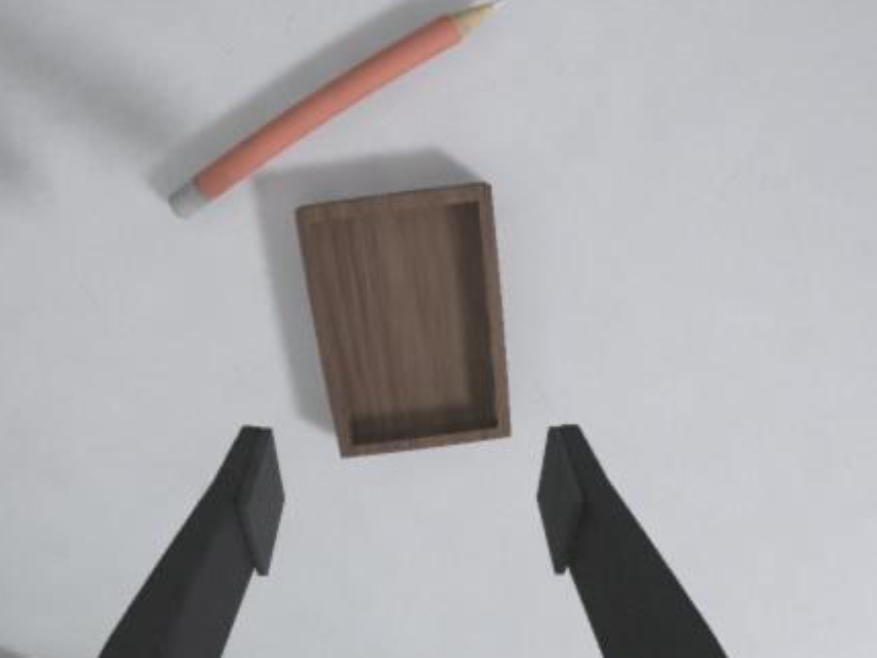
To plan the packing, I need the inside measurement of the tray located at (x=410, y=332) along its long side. roughly 8.1 centimeters
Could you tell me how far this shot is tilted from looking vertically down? roughly 19°
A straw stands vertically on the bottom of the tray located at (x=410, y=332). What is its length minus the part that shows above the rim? roughly 0.8 centimeters
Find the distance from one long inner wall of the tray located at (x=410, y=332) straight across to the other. roughly 5.4 centimeters
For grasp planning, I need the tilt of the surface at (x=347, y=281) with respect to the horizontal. roughly 0°
